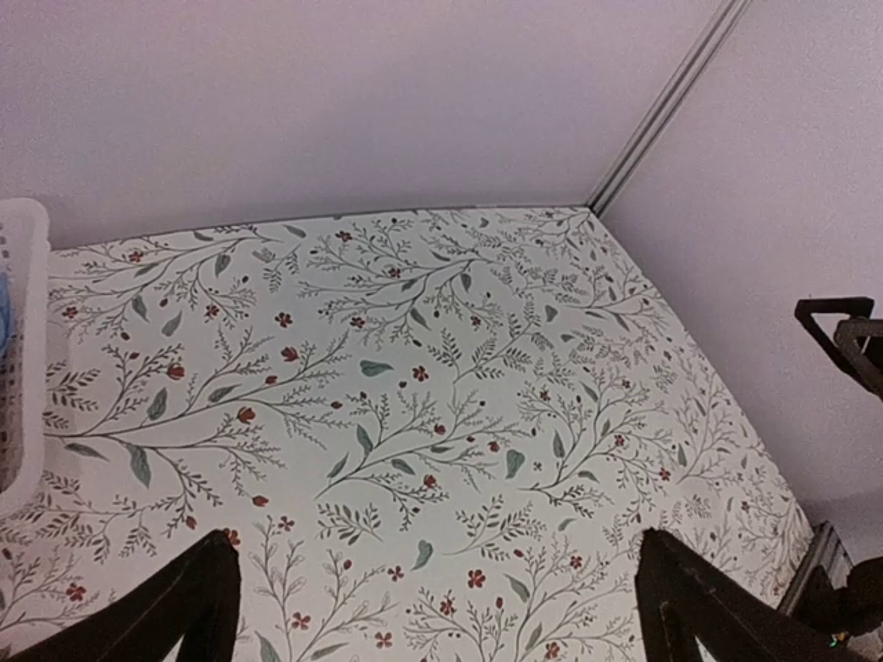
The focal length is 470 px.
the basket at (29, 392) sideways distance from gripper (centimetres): left 24.2
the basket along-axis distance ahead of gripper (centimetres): 10.4
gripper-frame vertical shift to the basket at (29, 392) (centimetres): down 3.7
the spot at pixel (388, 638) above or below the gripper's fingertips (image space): below
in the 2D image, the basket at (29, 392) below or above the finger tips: above
